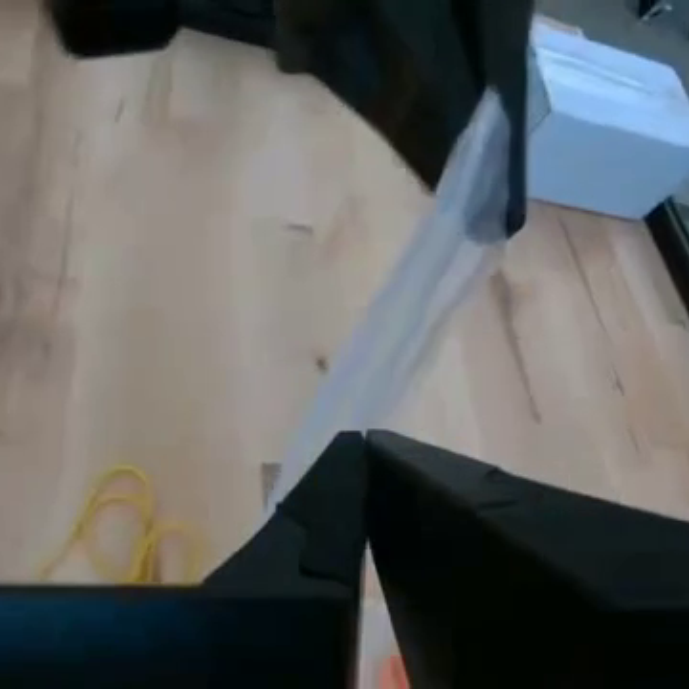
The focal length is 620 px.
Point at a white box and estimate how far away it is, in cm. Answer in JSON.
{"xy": [619, 140], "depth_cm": 44.2}
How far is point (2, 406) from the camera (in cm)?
27.3
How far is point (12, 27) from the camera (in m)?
0.390
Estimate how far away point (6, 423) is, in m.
0.270
